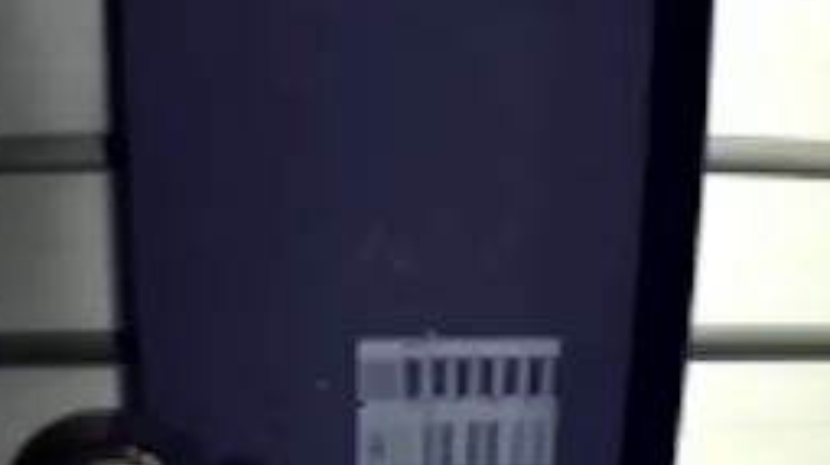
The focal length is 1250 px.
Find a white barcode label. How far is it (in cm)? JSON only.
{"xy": [460, 408], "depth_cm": 31.1}
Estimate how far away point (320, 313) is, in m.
0.300
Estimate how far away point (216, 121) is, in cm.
28.1
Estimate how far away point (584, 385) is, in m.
0.309
